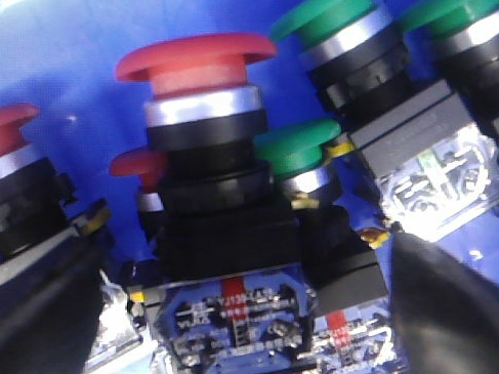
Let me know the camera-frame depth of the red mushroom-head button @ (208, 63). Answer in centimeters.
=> ~10.9 cm
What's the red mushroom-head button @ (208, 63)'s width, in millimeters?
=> ~12 mm
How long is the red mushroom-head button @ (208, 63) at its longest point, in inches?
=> ~1.5 in
